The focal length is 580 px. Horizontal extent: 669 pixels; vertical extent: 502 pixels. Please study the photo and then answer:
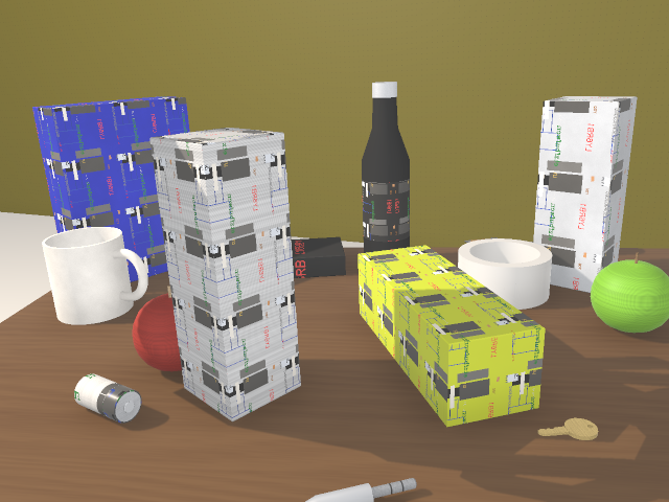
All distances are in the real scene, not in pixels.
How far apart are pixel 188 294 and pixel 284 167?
122 mm

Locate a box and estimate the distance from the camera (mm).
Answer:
(230, 264), 416 mm

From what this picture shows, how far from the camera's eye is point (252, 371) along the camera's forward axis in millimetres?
451

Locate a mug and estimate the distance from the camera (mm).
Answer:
(92, 274), 616 mm

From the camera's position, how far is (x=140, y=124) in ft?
2.337

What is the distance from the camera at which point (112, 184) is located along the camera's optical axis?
703 millimetres

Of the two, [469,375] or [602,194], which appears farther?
[602,194]

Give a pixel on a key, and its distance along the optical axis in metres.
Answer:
(574, 430), 0.416 metres

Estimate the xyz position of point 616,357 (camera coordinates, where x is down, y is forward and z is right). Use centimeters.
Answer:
(9.4, 51.7, 25.0)

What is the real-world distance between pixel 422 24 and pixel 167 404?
260.5 centimetres

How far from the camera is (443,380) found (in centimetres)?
42.5

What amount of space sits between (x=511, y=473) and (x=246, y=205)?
0.833 feet

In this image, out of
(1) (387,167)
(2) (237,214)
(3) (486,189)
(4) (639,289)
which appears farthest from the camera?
(3) (486,189)

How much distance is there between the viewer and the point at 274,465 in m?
0.398

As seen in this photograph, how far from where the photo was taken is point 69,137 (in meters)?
0.658

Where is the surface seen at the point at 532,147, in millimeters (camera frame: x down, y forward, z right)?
(-478, 2711, 920)

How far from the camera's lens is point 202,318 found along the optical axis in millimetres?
440

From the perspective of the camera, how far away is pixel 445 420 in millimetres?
430

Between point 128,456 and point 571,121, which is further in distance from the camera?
point 571,121

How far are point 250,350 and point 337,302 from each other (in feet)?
0.732
